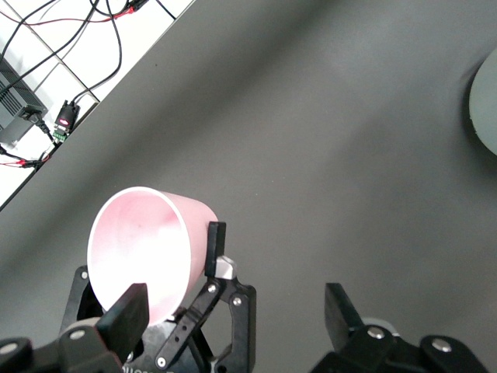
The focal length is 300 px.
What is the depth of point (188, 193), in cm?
63.3
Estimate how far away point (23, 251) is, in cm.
68.6
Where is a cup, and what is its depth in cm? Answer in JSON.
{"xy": [144, 249], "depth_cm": 22.8}
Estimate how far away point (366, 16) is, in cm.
56.4
